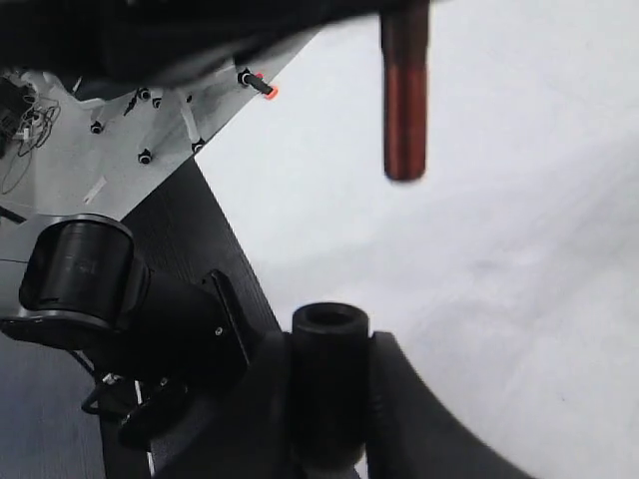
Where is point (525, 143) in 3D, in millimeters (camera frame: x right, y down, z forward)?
(136, -50, 332)

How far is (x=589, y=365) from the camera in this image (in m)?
0.266

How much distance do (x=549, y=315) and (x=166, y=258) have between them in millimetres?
356

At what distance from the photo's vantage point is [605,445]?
0.247 metres

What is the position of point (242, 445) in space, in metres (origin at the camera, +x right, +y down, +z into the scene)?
(-0.012, 0.034, 0.074)

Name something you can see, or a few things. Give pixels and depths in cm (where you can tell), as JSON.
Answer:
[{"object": "black sleeve", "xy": [328, 400], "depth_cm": 10.8}, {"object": "bolt", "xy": [404, 111]}]

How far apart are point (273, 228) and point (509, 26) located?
0.247 meters

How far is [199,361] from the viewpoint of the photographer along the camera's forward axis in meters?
0.401

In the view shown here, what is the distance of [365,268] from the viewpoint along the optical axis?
14.42 inches

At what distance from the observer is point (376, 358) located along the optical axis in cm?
10.1

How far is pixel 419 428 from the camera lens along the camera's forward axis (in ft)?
0.254

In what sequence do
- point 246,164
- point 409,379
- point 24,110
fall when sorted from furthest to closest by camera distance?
point 24,110
point 246,164
point 409,379

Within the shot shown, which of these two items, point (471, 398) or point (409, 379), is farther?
point (471, 398)

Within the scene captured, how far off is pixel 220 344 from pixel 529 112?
0.963 ft

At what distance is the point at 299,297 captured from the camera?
15.03 inches

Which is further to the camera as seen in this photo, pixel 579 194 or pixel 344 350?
pixel 579 194

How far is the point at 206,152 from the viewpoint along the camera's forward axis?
1.728 ft

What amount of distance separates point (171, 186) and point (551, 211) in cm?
39.0
